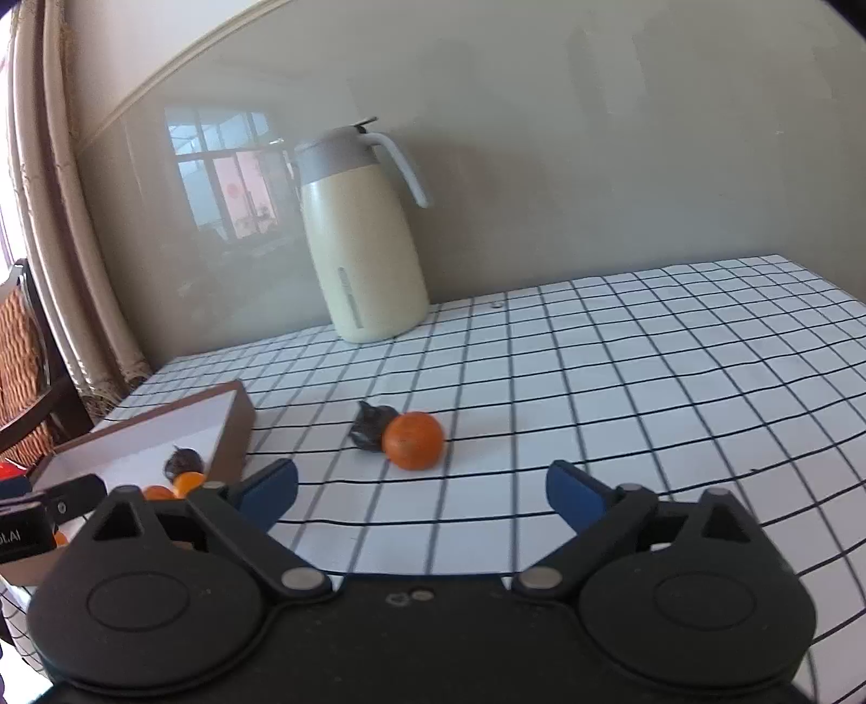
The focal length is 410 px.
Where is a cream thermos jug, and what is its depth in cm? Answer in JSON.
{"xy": [365, 258], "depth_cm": 46.3}
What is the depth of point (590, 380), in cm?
32.1
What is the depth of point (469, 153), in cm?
49.1
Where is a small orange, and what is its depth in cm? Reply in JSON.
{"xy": [413, 441], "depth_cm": 26.8}
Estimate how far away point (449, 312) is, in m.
0.54
